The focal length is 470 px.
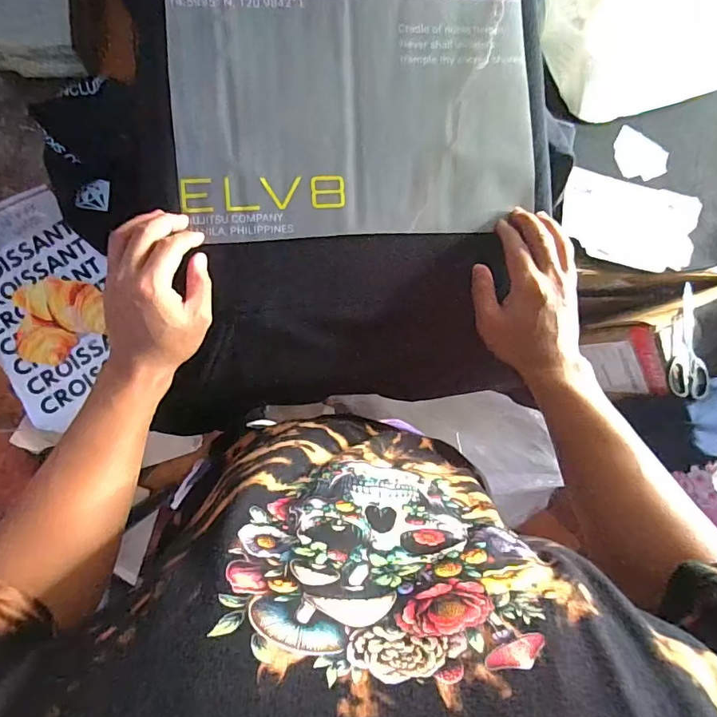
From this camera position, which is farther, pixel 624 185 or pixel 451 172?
pixel 624 185

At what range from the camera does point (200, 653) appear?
0.580 feet

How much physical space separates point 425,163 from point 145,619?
43.3 cm

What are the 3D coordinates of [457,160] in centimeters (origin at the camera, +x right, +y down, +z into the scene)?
(9.8, -19.6, 46.4)

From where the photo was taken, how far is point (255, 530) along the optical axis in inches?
9.99

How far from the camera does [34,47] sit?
2.089ft

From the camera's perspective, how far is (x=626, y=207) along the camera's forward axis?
0.763 meters

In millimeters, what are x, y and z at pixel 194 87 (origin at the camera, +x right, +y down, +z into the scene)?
(-156, -257, 440)

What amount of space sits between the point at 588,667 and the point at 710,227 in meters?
0.842

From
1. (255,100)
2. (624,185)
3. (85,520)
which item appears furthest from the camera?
(624,185)

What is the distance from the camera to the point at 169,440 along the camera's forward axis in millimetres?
1358

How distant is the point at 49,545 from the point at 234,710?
0.807ft

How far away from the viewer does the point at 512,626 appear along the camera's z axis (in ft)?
0.633

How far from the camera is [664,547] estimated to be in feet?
1.110

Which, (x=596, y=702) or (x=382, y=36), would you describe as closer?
(x=596, y=702)

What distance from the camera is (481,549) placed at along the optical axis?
248mm

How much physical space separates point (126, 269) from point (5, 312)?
0.433 meters

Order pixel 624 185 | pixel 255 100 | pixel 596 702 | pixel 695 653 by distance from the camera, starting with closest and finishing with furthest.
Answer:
1. pixel 596 702
2. pixel 695 653
3. pixel 255 100
4. pixel 624 185

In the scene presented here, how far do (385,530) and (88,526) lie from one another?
23.3cm

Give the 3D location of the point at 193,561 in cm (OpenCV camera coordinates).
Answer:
(-8.3, 10.2, 23.4)

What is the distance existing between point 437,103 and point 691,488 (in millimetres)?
716

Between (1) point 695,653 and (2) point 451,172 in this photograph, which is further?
(2) point 451,172

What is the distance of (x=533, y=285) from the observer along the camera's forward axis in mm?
417
